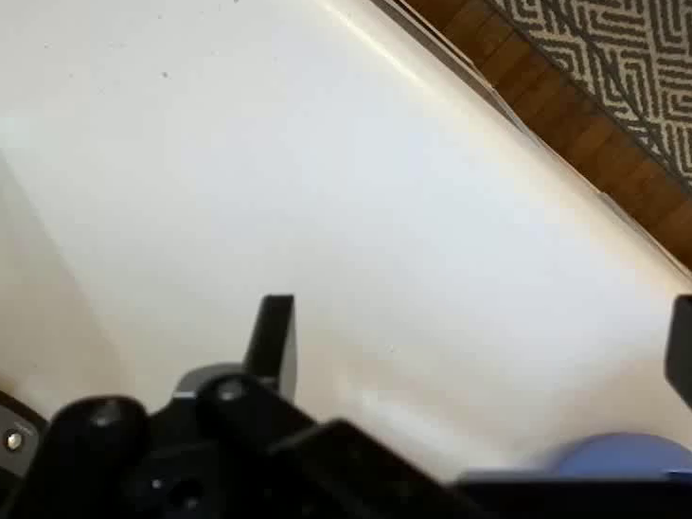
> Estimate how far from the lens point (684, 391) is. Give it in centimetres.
Close to 15.3 centimetres.
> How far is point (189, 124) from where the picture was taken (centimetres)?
Its depth is about 41.0 centimetres.
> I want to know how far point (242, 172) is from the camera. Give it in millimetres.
About 431 millimetres.
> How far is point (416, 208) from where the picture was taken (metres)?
It's 0.459 metres away.
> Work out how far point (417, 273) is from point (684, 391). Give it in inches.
Looks like 13.3 inches.
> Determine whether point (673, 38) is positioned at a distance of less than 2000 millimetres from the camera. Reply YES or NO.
YES
